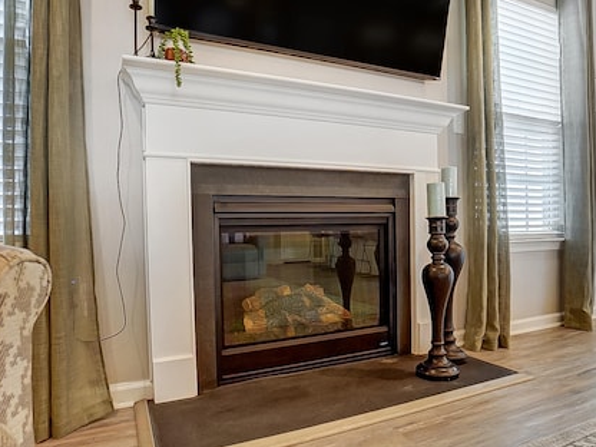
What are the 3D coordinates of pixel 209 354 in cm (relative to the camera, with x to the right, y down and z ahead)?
(-38, 58, 174)

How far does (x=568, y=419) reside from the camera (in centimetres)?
143

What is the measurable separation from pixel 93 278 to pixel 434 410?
1440mm

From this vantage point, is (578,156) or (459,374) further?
(578,156)

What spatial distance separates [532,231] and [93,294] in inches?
107

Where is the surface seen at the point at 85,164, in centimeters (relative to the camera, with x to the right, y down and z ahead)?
(-82, -23, 158)

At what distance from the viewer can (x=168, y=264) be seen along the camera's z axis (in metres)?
1.65

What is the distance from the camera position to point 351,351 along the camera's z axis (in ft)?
6.86

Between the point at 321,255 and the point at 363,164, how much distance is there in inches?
20.3

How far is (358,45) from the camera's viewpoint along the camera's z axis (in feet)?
6.92

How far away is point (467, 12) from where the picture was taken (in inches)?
95.0

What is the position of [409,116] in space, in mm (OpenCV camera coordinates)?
(579, -550, 2134)

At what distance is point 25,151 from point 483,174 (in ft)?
7.31

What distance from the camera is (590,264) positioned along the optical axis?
8.86 feet

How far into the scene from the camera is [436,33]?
2.29 meters

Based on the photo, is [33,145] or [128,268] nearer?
[33,145]

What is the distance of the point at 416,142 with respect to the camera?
7.23 ft

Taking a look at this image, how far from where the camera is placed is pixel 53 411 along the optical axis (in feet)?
4.59

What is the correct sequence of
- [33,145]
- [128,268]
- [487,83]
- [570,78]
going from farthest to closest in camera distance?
[570,78], [487,83], [128,268], [33,145]

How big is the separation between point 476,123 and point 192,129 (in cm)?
162

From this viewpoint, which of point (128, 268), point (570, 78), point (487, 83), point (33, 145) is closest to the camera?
point (33, 145)

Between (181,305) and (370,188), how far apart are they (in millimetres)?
1115
